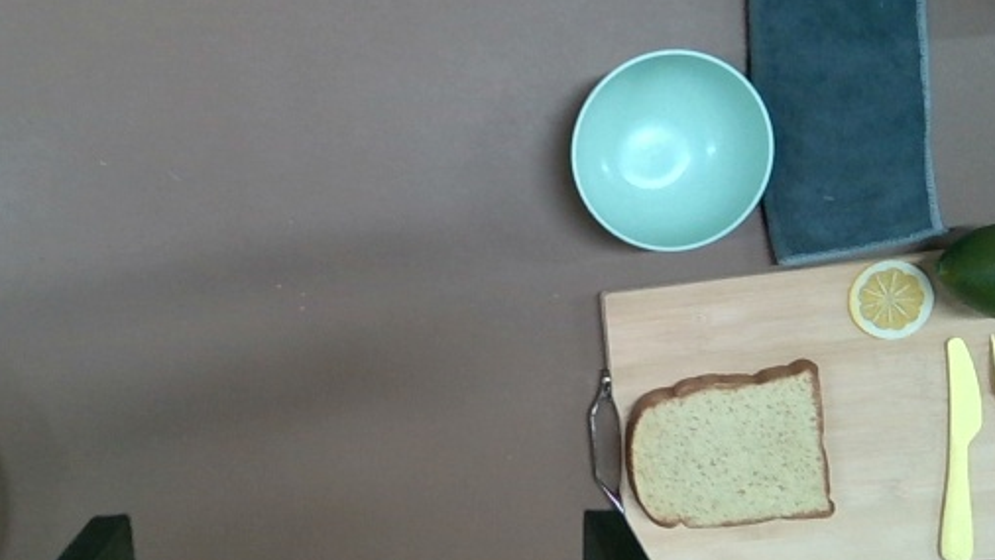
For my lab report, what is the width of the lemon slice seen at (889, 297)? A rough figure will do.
6cm wide.
